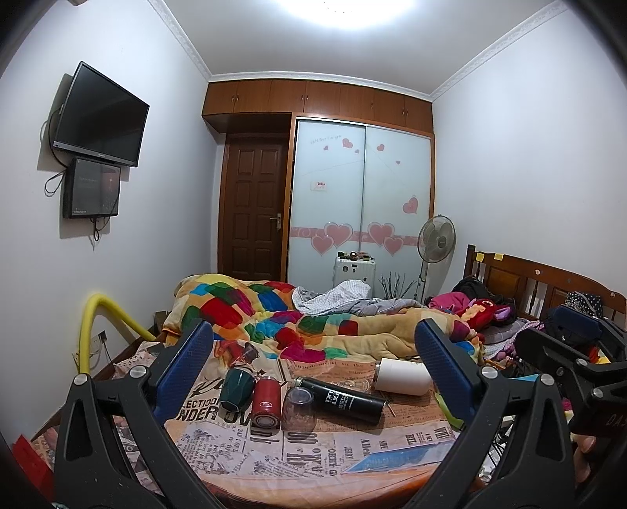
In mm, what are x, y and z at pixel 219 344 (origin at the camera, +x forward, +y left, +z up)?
(739, 326, -314)

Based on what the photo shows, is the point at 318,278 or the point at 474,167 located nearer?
the point at 474,167

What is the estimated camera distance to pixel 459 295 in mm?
1441

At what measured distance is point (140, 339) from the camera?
1.32 m

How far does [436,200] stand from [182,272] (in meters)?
2.76

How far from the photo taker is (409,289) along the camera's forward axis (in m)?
2.42

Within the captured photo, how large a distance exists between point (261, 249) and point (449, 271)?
2195mm

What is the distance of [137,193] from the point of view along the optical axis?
4.310 ft

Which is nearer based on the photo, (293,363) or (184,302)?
(293,363)

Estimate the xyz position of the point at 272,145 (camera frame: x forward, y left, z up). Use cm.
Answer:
(283.7, 54.3, 137.3)

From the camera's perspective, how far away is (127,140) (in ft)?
3.26

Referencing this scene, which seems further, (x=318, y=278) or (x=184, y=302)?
(x=318, y=278)

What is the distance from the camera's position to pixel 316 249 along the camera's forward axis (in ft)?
7.94

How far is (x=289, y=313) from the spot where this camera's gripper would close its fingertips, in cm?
99.9

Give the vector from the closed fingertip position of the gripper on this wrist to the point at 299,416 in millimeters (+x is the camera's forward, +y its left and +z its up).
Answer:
(253, 29, -280)

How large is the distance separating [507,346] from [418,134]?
7.422 ft

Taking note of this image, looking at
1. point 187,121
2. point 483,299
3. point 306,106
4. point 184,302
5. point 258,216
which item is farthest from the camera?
point 258,216

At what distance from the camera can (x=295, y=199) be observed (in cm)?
234.8

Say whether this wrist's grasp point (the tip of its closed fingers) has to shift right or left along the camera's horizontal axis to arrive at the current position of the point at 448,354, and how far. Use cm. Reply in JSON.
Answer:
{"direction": "right", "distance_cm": 5.5}

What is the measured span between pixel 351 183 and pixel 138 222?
6.392 feet

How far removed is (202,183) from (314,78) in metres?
1.72

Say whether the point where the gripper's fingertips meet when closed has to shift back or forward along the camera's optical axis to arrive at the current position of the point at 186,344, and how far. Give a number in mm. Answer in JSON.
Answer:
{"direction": "back", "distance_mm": 43}

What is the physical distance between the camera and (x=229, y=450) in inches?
12.34

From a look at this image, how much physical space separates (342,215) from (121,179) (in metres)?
1.98

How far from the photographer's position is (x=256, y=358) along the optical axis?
69.9 centimetres

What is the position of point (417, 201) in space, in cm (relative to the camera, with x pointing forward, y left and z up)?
(237.5, -109.6, 54.9)

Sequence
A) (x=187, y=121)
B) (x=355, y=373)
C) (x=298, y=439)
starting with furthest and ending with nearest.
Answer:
(x=187, y=121) → (x=355, y=373) → (x=298, y=439)
